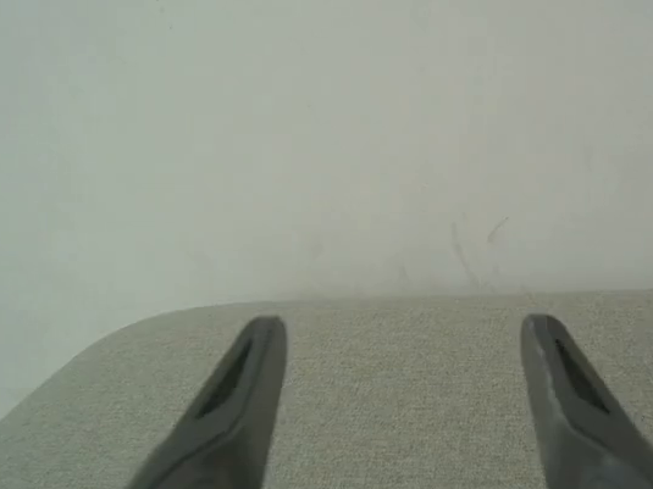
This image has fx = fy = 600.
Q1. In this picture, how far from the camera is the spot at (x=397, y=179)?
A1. 531 mm

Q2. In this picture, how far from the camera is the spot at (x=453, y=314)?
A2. 394 mm

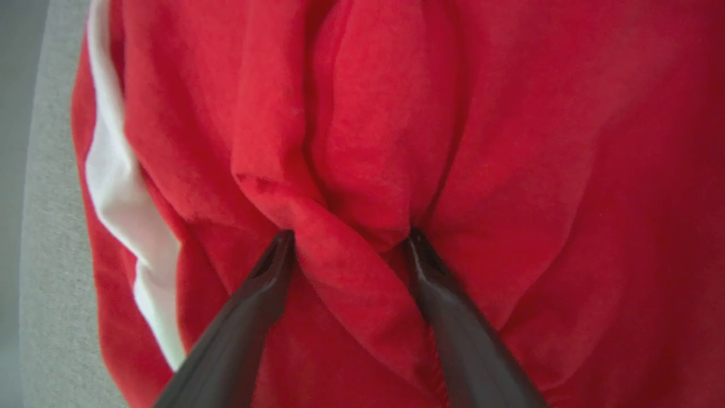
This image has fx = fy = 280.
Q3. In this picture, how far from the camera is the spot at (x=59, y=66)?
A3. 124 mm

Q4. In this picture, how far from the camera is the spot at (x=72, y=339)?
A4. 135 mm

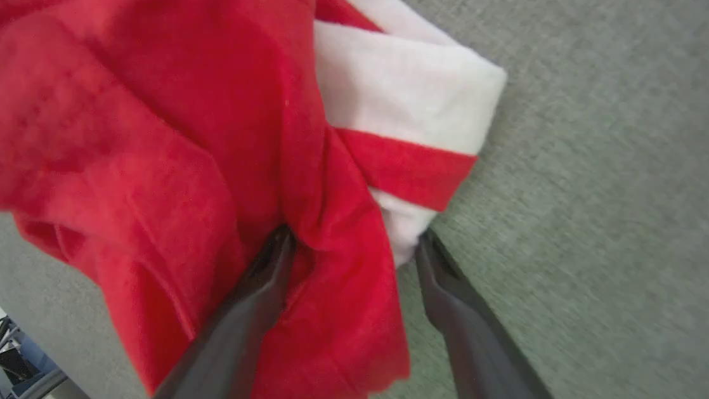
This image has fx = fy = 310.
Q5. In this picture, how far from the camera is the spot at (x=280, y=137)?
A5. 95 mm

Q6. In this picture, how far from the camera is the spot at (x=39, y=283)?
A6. 148 mm

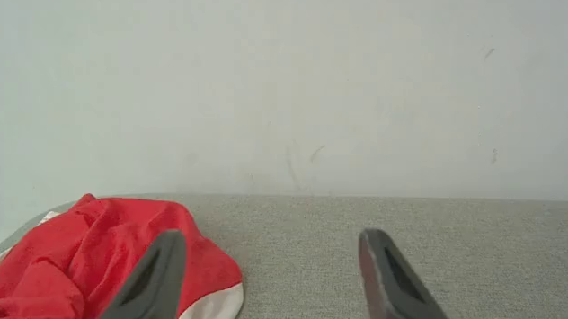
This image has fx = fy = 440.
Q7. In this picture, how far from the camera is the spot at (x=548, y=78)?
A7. 509 mm

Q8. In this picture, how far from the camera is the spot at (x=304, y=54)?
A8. 534 mm

